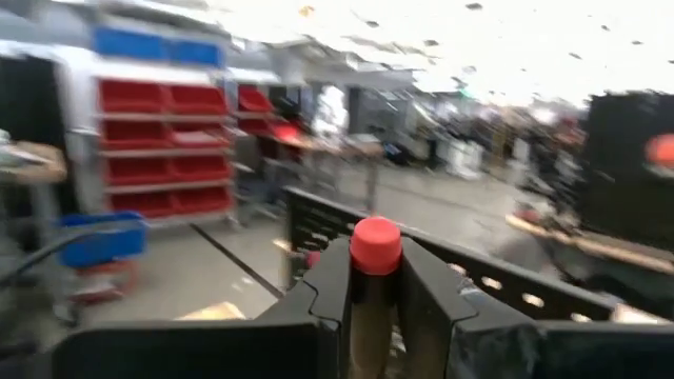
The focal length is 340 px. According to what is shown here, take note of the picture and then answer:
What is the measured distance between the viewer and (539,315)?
0.21 meters

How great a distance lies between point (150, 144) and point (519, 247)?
11.693 ft

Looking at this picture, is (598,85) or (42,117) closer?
(42,117)

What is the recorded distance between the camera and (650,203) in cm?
169.0

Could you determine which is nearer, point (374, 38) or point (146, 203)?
point (146, 203)

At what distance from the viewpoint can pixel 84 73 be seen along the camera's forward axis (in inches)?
122.31

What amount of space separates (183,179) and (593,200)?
3.31 metres

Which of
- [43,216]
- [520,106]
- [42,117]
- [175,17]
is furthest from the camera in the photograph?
[520,106]

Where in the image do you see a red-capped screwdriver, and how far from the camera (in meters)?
(375, 250), 0.087 meters

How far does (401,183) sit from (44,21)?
4.70 metres

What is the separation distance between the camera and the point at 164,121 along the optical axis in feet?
10.58

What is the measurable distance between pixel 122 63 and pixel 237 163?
138.7 cm

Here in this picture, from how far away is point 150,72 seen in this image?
3.12 metres

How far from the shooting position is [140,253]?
2374 millimetres

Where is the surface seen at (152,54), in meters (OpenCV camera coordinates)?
(-1.679, -1.236, 3.040)

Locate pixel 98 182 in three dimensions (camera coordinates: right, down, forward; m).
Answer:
(-2.124, -0.077, 2.984)

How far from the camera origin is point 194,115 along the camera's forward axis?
10.970 feet

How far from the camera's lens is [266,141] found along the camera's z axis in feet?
14.28
